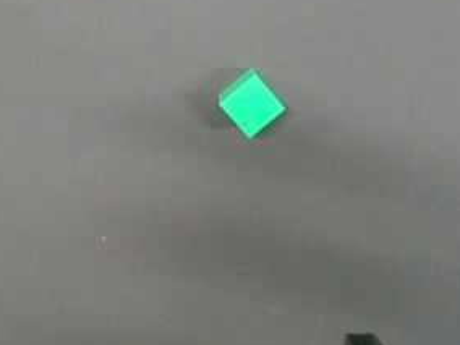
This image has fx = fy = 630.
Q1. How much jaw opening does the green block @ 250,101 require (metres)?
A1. 0.04 m.

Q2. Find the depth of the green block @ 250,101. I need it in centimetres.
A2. 48 cm.

